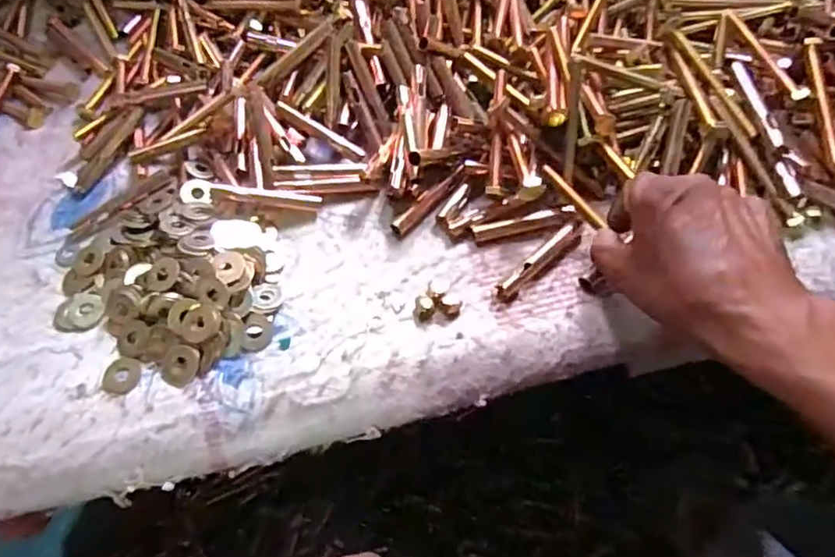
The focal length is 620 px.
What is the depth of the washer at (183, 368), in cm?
40.5
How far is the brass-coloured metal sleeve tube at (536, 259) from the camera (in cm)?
43.5
